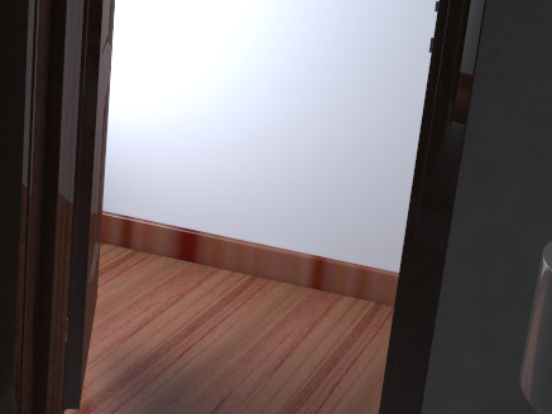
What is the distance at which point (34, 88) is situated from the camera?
2114 millimetres

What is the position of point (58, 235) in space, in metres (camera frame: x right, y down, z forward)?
(-0.42, 0.06, 2.24)

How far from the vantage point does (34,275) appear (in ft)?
7.35

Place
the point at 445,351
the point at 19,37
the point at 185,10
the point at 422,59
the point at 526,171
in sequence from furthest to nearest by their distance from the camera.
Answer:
the point at 185,10 → the point at 422,59 → the point at 19,37 → the point at 445,351 → the point at 526,171

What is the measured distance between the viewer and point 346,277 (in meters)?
3.65

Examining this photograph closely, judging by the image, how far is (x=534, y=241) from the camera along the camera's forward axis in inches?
72.2

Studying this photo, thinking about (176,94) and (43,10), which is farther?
(176,94)

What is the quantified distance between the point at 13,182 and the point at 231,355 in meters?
1.13

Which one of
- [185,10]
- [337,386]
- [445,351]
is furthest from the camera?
[185,10]

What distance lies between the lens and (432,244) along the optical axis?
1893 mm

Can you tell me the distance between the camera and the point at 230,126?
3699 mm

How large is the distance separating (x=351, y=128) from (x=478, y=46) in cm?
177

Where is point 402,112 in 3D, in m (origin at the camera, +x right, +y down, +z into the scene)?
(0.40, -0.29, 3.49)

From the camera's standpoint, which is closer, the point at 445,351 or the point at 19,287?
the point at 445,351

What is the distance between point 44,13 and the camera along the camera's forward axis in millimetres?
2100

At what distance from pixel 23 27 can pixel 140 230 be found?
1849 millimetres

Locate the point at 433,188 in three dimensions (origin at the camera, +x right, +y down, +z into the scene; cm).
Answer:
(27, -3, 187)

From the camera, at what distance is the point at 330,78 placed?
3.55 metres

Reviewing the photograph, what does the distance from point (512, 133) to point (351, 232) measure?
184 centimetres

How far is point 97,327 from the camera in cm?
321

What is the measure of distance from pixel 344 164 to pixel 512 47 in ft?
5.99

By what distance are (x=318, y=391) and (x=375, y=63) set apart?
110cm
